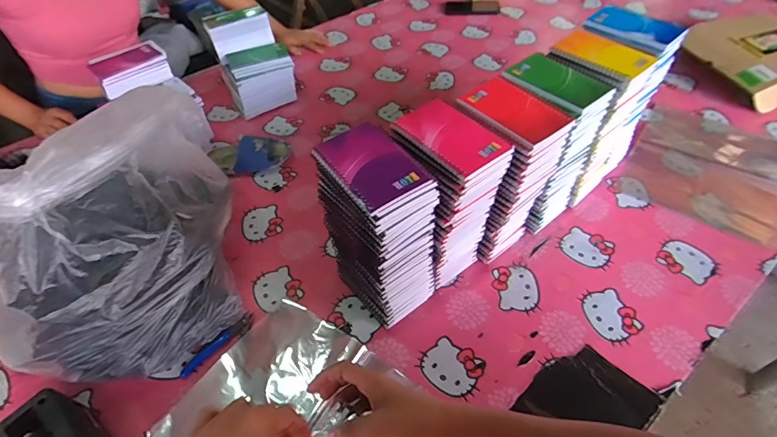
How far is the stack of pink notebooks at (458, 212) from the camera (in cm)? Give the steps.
Edges: (424, 103), (473, 264)
Real size ≈ 24.4 cm
Apparent size = √((473 − 424)² + (264 − 103)²) = 168 px
Focal length ≈ 430 px
Depth = focal length × real size ÷ apparent size = 430 × 24.4 ÷ 168 = 62.5 cm
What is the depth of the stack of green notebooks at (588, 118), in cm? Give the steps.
Edges: (594, 78), (530, 231)
Real size ≈ 27.1 cm
Apparent size = √((594 − 530)² + (231 − 78)²) = 166 px
Depth = focal length × real size ÷ apparent size = 430 × 27.1 ÷ 166 = 70.2 cm
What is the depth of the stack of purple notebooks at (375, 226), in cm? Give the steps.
Edges: (359, 125), (411, 312)
Real size ≈ 27.1 cm
Apparent size = √((411 − 359)² + (312 − 125)²) = 194 px
Depth = focal length × real size ÷ apparent size = 430 × 27.1 ÷ 194 = 60.1 cm
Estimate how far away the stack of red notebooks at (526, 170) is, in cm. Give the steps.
Edges: (495, 76), (518, 240)
Real size ≈ 25.6 cm
Apparent size = √((518 − 495)² + (240 − 76)²) = 166 px
Depth = focal length × real size ÷ apparent size = 430 × 25.6 ÷ 166 = 66.3 cm
